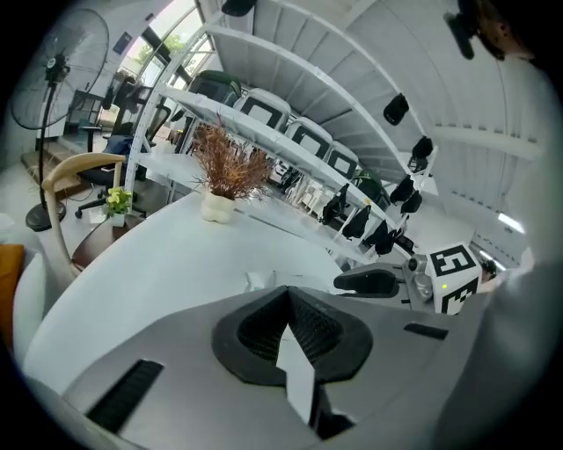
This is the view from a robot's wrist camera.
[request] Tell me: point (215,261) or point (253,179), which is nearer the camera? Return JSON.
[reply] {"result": "point (215,261)"}
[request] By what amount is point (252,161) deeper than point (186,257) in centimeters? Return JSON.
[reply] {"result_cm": 10.0}
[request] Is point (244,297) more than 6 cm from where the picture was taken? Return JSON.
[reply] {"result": true}
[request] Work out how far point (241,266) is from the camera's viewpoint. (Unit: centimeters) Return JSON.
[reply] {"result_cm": 26.7}
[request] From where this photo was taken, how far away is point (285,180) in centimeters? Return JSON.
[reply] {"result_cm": 468.8}
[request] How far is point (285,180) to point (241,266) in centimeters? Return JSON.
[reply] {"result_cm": 471.5}
